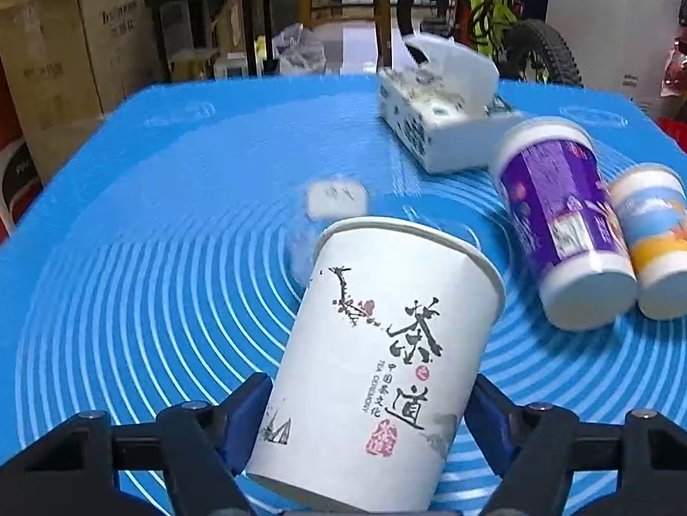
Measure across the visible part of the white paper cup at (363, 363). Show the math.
Real span ≈ 5.0 cm
Edges: (288, 340), (469, 397)
Span in pixels = √((469 − 288)² + (397 − 340)²) = 190 px
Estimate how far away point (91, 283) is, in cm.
27.4
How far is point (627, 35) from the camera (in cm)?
108.0
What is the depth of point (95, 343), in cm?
23.7
